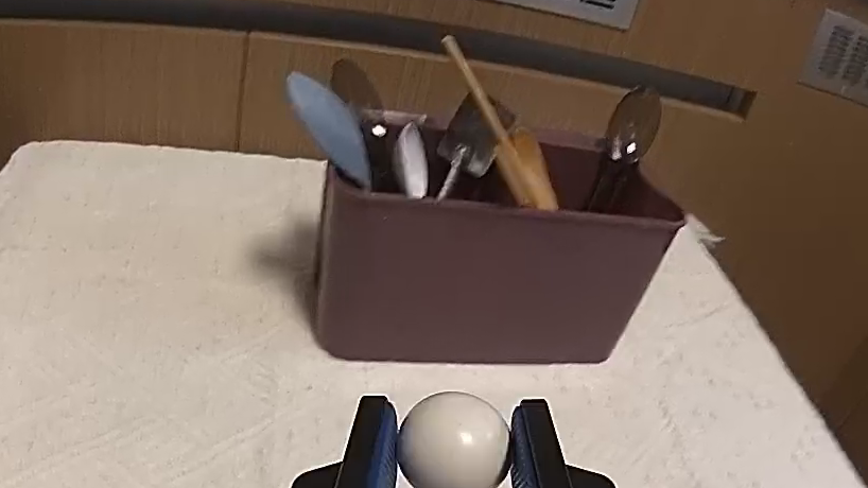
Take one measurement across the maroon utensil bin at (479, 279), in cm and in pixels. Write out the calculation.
Actual size ≈ 17.9 cm
Edge pixels: (317, 249), (665, 249)
Size in the image = 665 - 317 = 348 px
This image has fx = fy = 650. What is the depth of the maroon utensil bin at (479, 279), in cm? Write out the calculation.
Distance from the camera = focal length * actual size / size in the image = 650 * 17.9 / 348 = 33.4 cm
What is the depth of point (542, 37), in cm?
48.3
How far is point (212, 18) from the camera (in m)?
0.439
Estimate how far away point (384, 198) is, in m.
0.283
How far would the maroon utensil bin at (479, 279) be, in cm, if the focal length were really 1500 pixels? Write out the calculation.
Distance from the camera = focal length * actual size / size in the image = 1500 * 17.9 / 348 = 77.2 cm
